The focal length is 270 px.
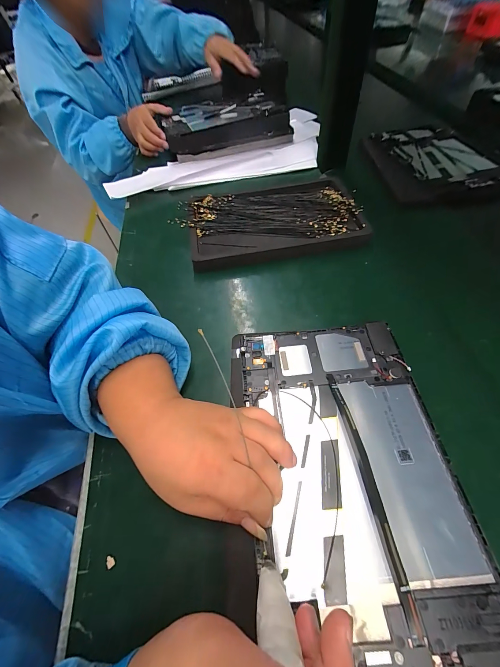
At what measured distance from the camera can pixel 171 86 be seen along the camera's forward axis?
29.03 inches

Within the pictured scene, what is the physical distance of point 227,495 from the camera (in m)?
0.167

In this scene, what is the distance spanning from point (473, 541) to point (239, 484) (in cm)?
15.8

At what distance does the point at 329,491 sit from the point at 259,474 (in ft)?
0.198

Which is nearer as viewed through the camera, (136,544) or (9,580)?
(9,580)

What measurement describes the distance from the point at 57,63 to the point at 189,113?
0.371 m

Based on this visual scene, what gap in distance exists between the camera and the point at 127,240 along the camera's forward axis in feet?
1.413

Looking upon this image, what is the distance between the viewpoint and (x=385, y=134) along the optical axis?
0.516 m

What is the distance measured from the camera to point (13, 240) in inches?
8.18

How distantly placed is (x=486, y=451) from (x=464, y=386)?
0.193 feet

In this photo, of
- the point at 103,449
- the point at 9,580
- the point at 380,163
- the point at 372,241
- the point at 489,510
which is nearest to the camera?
the point at 9,580

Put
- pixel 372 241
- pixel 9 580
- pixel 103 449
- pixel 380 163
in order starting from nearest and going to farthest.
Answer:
pixel 9 580, pixel 103 449, pixel 372 241, pixel 380 163

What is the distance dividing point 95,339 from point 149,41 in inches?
38.59

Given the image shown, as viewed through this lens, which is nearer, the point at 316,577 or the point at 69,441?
the point at 316,577

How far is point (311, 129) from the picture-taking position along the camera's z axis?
58.6 centimetres

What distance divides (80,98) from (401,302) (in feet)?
2.876

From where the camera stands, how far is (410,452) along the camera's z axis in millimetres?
210

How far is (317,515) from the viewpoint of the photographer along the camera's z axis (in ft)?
0.631

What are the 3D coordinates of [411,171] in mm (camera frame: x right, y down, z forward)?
(267, -269, 452)

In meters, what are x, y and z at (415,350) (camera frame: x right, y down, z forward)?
(0.173, 0.018, 0.285)

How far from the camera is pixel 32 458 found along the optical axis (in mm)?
220

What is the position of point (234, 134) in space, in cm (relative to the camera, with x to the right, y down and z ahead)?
(-3.0, -37.9, 52.1)

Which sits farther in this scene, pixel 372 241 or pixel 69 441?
pixel 372 241
